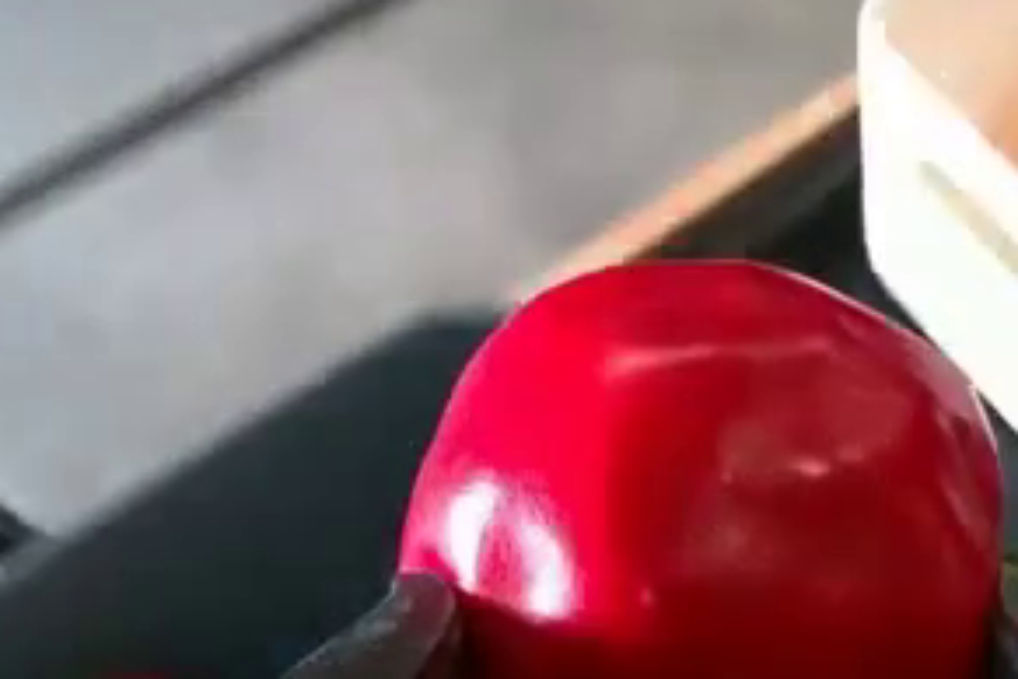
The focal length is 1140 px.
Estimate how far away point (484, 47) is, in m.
1.76
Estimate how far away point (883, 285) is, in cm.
33.4
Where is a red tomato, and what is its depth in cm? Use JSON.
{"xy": [701, 526], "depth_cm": 9.1}
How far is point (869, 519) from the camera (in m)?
0.09
